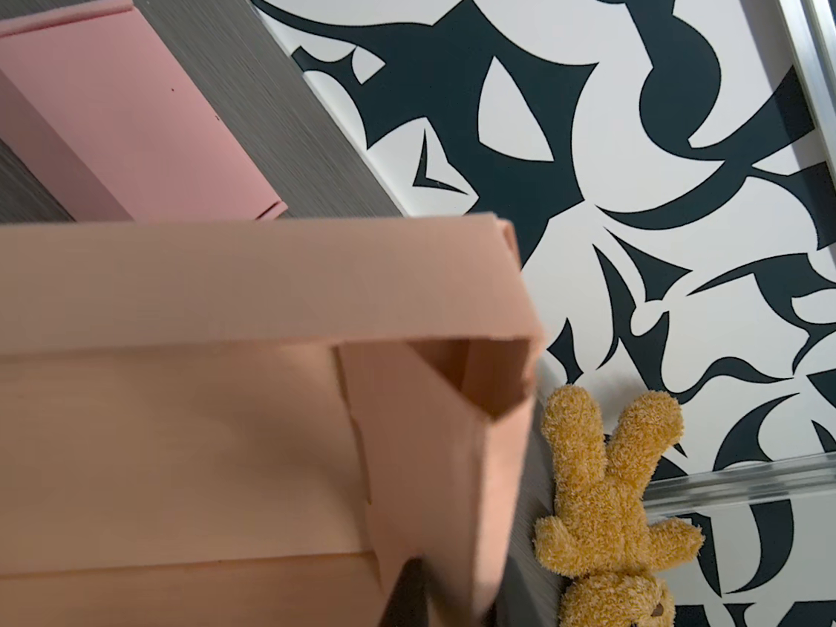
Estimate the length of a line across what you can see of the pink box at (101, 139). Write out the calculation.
True size ≈ 11.0 cm
Opposite edges: (42, 184), (187, 75)
Size in the image = sqrt((187 - 42)^2 + (184 - 75)^2) = 181 px
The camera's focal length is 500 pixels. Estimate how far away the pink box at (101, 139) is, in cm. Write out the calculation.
Depth = focal length * true size / size in the image = 500 * 11.0 / 181 = 30.4 cm
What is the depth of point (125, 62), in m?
0.310
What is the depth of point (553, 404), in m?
0.590
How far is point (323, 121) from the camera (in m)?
0.514
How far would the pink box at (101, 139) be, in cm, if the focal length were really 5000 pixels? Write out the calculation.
Depth = focal length * true size / size in the image = 5000 * 11.0 / 181 = 303.9 cm
